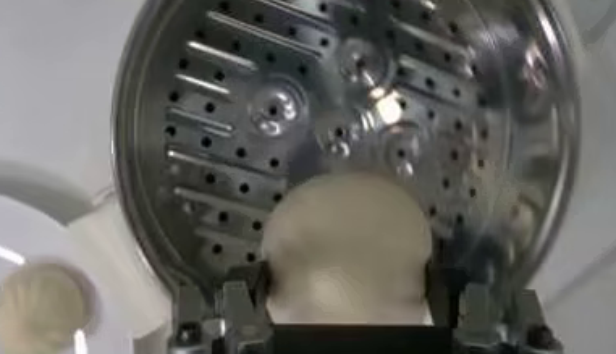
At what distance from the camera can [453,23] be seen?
1.296 feet

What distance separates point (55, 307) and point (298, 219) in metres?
0.313

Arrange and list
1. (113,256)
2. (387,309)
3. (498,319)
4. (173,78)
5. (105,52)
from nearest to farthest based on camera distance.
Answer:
(498,319) → (387,309) → (113,256) → (173,78) → (105,52)

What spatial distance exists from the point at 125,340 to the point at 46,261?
97 millimetres

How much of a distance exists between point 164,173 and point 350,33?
160mm

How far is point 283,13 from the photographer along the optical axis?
36.2 centimetres

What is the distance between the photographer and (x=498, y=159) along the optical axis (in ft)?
1.314

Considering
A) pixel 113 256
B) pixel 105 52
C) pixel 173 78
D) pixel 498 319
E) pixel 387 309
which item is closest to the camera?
pixel 498 319

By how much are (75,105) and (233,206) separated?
207 millimetres

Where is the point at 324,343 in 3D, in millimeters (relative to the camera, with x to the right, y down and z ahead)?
(5, 48, 158)

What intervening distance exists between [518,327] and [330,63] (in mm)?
252

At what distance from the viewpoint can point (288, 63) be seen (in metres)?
0.367

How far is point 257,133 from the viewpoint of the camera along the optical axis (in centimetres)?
36.9

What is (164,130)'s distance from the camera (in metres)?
0.349

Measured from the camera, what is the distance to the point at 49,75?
47.1 centimetres

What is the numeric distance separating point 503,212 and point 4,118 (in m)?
0.418

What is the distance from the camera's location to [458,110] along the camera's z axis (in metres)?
0.403

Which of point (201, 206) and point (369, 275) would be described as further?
point (201, 206)

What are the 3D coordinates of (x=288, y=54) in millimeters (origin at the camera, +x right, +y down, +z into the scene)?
(-13, -85, 366)

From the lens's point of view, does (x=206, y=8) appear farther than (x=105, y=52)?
No

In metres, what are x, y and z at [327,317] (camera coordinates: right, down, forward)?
(0.008, 0.060, 0.234)

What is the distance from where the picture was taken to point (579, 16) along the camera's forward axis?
585 millimetres

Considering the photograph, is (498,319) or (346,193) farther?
(346,193)
